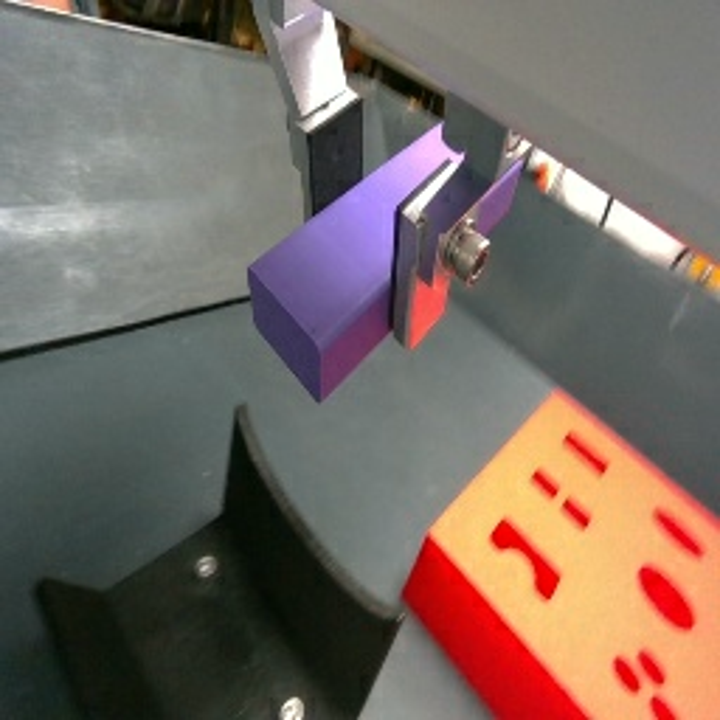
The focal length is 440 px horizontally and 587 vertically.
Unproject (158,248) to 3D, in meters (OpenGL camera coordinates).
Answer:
(-0.173, 0.075, -0.391)

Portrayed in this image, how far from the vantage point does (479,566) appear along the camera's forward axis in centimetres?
25.2

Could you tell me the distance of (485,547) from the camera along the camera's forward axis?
0.864ft

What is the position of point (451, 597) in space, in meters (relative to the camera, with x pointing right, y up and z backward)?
(0.058, -0.104, -0.255)

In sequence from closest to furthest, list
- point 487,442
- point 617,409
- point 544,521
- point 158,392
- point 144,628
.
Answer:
point 144,628 → point 544,521 → point 158,392 → point 487,442 → point 617,409

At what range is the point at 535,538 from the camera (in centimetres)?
28.0

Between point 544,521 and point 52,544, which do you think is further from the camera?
point 544,521

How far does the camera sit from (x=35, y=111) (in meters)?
0.341

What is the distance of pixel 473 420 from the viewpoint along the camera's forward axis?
17.36 inches

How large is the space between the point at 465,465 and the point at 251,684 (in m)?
0.235

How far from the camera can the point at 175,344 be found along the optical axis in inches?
14.83

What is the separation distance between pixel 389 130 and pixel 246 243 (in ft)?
1.008

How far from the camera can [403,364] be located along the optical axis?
0.469m

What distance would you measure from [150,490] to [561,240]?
488 millimetres

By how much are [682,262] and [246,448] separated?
0.525 m

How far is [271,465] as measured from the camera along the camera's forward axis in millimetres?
324

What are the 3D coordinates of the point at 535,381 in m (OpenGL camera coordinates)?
(0.224, -0.019, -0.534)

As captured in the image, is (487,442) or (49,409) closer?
(49,409)

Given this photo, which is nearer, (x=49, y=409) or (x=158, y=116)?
(x=49, y=409)

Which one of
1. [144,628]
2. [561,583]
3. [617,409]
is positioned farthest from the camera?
[617,409]

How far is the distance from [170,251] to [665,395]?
521 mm

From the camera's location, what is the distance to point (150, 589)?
0.231 m

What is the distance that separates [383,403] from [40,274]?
289mm
